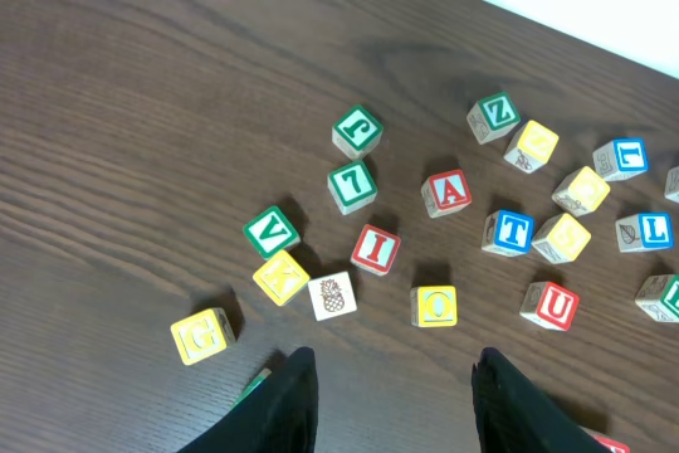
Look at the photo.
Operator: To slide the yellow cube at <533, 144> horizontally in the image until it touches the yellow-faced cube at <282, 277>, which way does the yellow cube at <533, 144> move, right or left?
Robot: left
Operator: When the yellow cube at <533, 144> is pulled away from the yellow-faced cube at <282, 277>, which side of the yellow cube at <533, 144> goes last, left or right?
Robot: left
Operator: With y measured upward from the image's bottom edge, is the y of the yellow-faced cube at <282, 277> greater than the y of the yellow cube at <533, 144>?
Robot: no
